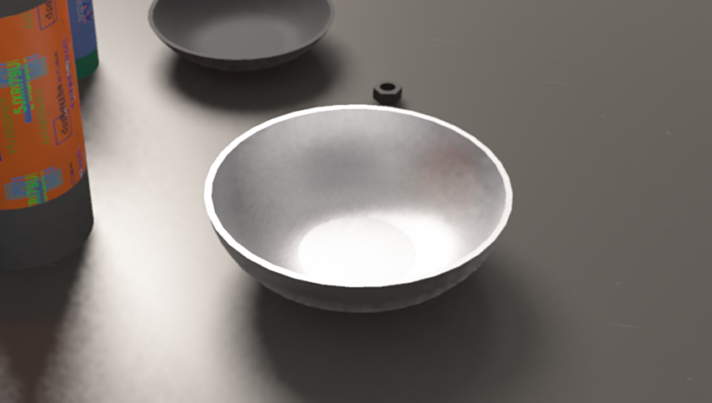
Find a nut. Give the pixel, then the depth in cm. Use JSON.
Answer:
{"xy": [387, 92], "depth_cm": 85.9}

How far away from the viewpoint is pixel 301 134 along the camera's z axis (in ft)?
2.528

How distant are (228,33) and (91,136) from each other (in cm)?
14.3

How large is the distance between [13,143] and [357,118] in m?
0.196

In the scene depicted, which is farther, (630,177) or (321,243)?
(630,177)

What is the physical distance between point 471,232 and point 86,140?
25.0 cm

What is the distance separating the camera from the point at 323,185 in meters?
0.773

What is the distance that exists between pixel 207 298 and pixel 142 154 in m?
0.140

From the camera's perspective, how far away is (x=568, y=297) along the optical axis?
0.715 m

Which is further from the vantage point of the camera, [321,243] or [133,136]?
[133,136]

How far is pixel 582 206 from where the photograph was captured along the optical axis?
779 mm

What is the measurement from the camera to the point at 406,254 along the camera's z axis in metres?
0.736

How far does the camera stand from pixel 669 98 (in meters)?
0.874

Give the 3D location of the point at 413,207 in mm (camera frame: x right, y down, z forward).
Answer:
(32, 4, 764)

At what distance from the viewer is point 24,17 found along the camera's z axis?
64.7 centimetres

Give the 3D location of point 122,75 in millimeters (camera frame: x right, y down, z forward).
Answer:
(-152, -82, 887)

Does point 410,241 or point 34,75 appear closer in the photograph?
point 34,75

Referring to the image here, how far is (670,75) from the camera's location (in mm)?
898
